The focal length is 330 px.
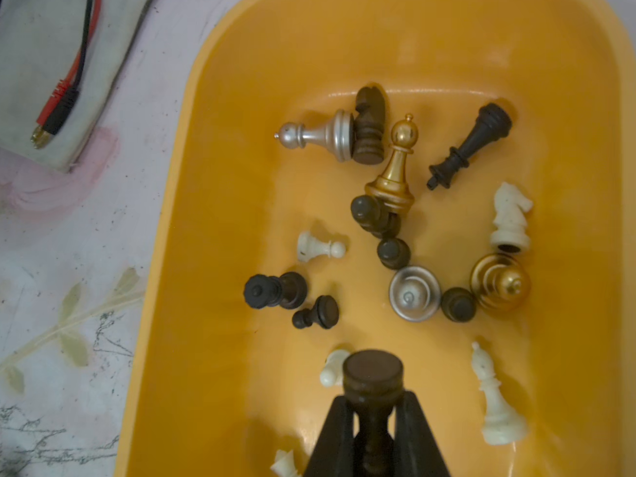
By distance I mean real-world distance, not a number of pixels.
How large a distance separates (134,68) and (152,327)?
195mm

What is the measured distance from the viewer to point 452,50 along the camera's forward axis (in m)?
0.141

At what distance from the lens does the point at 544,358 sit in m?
0.128

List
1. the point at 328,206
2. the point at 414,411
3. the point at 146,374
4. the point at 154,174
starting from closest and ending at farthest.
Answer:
the point at 414,411
the point at 146,374
the point at 328,206
the point at 154,174

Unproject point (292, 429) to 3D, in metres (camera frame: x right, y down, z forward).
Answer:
(-0.012, 0.092, 0.177)

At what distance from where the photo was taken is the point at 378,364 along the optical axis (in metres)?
0.089

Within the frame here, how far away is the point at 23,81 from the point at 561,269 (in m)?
0.355

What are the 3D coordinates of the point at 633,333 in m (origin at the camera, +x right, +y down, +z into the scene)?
(0.086, 0.024, 0.078)

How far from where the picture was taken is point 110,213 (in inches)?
9.55

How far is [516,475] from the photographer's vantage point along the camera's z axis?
0.443 ft

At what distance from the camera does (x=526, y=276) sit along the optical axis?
114mm

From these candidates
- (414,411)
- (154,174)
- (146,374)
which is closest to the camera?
(414,411)

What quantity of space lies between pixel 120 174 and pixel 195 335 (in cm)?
14.1

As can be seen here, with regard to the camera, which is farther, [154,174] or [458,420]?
[154,174]

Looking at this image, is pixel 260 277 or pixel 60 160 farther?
pixel 60 160

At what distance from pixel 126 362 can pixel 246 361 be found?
8.7cm

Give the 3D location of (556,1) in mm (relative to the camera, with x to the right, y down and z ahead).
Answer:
(82, -76, 98)

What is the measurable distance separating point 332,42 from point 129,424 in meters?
0.170

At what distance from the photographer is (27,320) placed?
25.6 centimetres

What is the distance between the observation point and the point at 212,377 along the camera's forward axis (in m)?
0.173

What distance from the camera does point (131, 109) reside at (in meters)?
0.247

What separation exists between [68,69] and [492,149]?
298mm

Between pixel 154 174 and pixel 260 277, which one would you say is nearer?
pixel 260 277
